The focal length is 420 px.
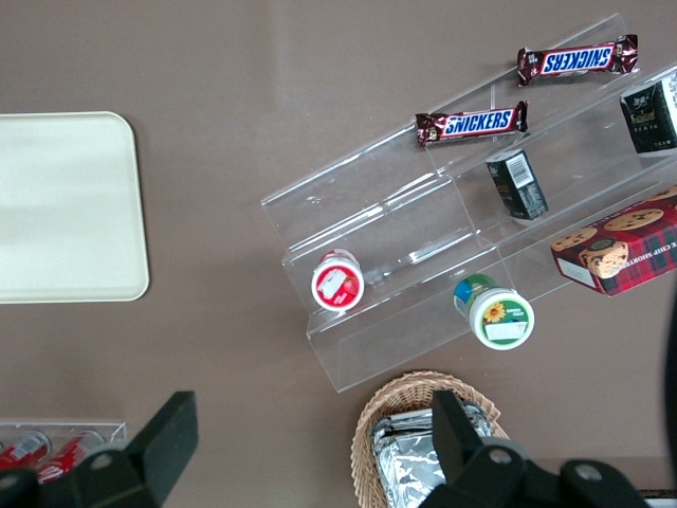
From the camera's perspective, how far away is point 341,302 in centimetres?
40.9

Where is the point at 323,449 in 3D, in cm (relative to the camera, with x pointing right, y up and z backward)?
(-3.2, -29.4, -62.4)

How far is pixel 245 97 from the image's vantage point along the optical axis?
1.763 ft

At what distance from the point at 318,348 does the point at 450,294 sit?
7.07 inches

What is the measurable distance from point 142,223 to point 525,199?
47.8 cm

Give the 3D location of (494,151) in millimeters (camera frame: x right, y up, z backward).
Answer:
(187, 124, -526)

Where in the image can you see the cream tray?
(62, 212)

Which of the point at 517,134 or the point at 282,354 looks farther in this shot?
the point at 282,354

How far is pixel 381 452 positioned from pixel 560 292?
12.60 inches

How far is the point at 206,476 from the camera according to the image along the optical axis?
63.6 centimetres

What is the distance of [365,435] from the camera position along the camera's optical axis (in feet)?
1.926

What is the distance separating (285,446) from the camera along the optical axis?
2.048 feet

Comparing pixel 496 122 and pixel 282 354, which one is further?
pixel 282 354

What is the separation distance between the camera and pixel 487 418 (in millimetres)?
564

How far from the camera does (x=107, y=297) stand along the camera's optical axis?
0.587m

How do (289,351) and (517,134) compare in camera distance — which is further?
(289,351)

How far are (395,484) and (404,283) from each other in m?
0.251

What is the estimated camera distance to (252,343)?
1.958 feet
